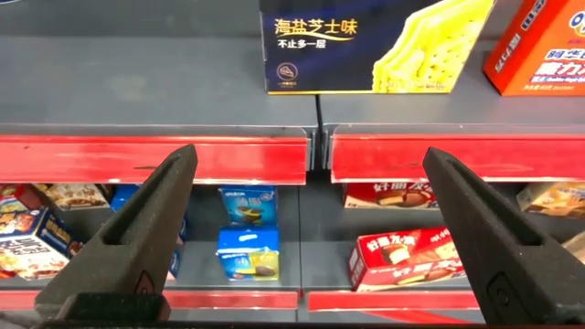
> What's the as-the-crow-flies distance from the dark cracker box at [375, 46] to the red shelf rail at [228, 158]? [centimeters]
14 cm
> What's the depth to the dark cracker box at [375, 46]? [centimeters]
23 cm
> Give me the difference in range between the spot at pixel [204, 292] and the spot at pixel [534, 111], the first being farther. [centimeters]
29 cm
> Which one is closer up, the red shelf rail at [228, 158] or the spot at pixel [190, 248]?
The red shelf rail at [228, 158]
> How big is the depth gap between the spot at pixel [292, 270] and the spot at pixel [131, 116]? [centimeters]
32 cm
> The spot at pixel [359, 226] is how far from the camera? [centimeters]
61 cm
